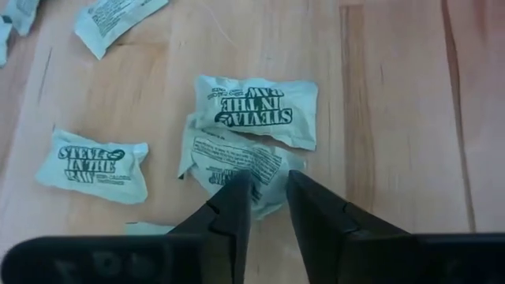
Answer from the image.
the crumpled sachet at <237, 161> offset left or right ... left: 1.6 centimetres
